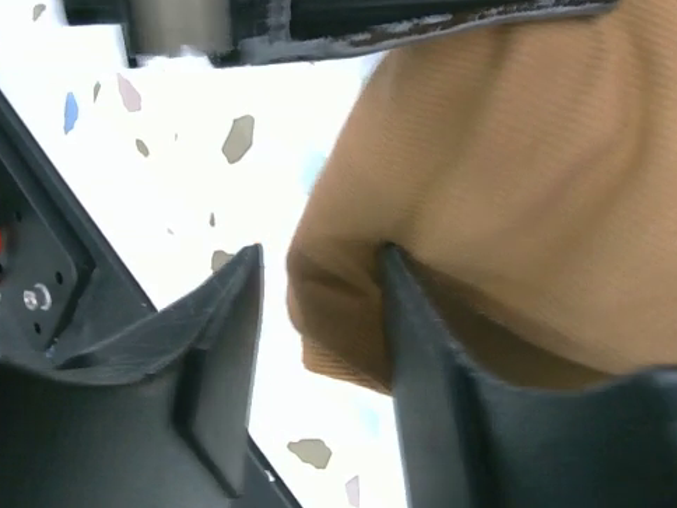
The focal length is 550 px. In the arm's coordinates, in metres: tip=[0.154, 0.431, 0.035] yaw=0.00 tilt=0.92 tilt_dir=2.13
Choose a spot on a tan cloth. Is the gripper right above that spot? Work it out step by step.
Tan cloth: at (568, 167)
Spot straight below the gripper: (320, 259)
Offset right in the image ≈ 0.060 m
Offset up in the image ≈ 0.028 m
Image right, in the arm's axes = (cos(yaw), sin(yaw)) = (cos(0.00), sin(0.00)) = (1.000, 0.000)
Image up, in the arm's axes = (-sin(yaw), cos(yaw)) = (0.000, 1.000)
Move = offset right × image right + offset up × image up = 0.060 × (1.000, 0.000) + 0.028 × (0.000, 1.000) = (0.060, 0.028) m
Target = tip + move = (0.154, 0.431) + (0.060, 0.028) = (0.214, 0.459) m
Distance to move = √(0.060² + 0.028²) = 0.066 m
Lined up (within 0.02 m)? 0.066 ≥ 0.02, so no
